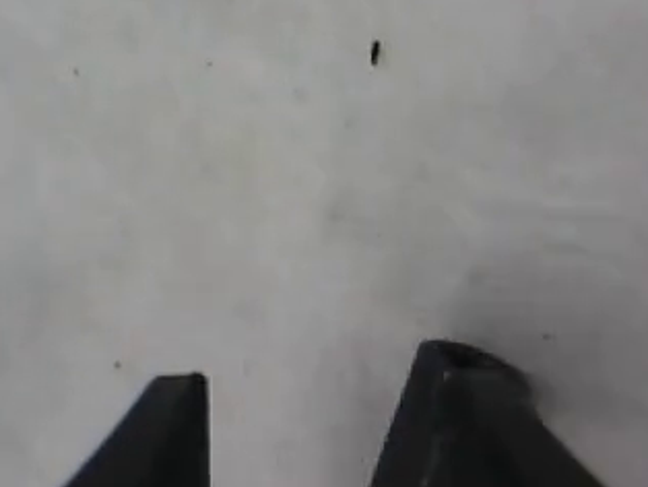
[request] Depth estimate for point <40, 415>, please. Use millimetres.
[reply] 187mm
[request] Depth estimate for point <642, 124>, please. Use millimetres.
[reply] 157mm
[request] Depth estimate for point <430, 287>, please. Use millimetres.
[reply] 168mm
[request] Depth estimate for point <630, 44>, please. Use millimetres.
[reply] 156mm
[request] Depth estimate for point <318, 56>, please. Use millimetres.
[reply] 167mm
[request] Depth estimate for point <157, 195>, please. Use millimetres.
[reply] 177mm
